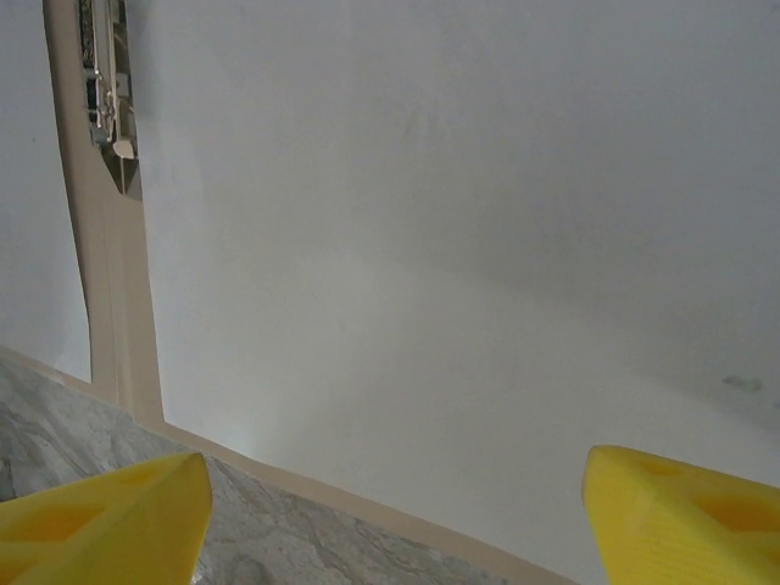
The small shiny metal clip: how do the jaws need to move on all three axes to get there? 0.116 meters left / 0.077 meters up / 0.142 meters forward
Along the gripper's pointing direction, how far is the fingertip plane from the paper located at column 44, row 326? approximately 0.155 meters
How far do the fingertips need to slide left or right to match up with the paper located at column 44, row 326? 0.189 meters left
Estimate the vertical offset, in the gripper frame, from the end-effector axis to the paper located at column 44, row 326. 0.053 meters down
